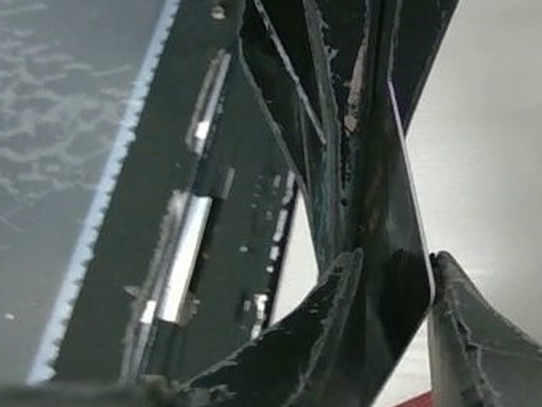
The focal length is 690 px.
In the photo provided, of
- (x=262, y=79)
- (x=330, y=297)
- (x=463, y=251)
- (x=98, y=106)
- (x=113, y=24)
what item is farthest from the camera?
(x=113, y=24)

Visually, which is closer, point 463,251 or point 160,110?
point 463,251

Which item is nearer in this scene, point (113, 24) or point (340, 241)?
point (340, 241)

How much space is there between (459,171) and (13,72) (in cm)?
34.1

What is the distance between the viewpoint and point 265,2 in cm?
18.3

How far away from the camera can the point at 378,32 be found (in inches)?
6.01

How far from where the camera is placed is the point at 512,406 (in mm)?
66

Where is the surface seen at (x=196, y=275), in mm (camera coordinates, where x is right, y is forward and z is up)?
(-35, 367, -36)

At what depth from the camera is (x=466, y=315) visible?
102 millimetres

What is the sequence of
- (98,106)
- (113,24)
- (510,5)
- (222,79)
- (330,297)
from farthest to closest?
(113,24), (98,106), (222,79), (510,5), (330,297)

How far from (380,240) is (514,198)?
6.91 inches

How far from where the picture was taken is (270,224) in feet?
1.19

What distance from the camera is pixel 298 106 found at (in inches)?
7.46

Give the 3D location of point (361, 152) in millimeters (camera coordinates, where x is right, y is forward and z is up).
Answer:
(21, 160, 12)

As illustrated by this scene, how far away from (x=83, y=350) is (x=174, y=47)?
19.5 cm

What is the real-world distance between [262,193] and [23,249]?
0.15 metres

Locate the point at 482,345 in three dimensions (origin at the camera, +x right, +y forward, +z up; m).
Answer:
(0.028, 0.088, -0.019)

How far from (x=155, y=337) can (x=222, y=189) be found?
84mm

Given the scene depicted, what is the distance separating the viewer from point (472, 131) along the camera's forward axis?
0.33 metres

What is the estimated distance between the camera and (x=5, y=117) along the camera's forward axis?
19.71 inches

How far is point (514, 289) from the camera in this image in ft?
0.94

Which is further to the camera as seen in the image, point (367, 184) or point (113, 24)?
point (113, 24)
